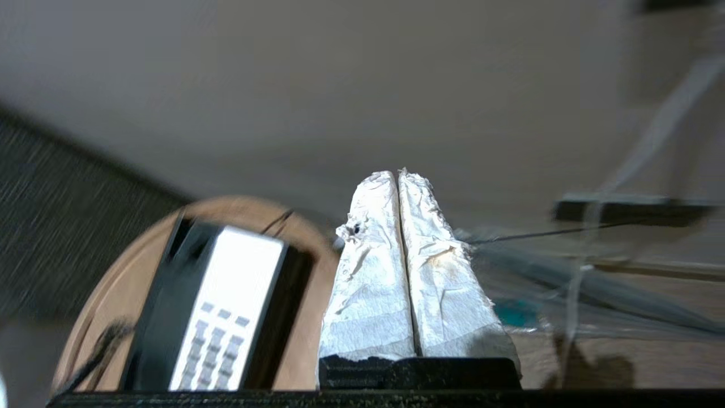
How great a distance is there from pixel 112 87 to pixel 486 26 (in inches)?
15.97

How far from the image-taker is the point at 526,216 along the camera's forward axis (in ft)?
1.950

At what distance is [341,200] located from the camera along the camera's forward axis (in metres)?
0.682

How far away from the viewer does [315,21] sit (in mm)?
271

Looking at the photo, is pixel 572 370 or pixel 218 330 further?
pixel 572 370

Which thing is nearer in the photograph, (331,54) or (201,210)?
(331,54)

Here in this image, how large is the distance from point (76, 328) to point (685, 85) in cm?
68.1

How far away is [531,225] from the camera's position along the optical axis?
0.631 metres

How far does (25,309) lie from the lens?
0.536 metres

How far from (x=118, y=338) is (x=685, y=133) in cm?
63.0

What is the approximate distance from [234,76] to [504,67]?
9.79 inches

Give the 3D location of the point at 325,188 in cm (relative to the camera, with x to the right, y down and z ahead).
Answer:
(-6.5, -3.0, 63.1)

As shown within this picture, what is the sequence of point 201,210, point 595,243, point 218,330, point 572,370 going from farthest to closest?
1. point 572,370
2. point 595,243
3. point 201,210
4. point 218,330

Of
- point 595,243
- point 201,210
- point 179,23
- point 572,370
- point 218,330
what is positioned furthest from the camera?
point 572,370

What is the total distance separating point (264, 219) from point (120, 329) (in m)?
0.217

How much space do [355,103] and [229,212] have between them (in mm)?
201

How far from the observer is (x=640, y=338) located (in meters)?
0.731

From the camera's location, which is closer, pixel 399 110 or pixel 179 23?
pixel 179 23

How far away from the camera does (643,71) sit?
0.862 ft

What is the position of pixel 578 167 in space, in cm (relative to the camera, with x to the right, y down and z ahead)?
(24.7, -4.5, 41.3)

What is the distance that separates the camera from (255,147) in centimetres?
51.1

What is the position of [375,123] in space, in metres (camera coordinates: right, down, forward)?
(0.013, -0.090, 0.398)

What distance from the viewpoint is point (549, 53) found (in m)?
0.263
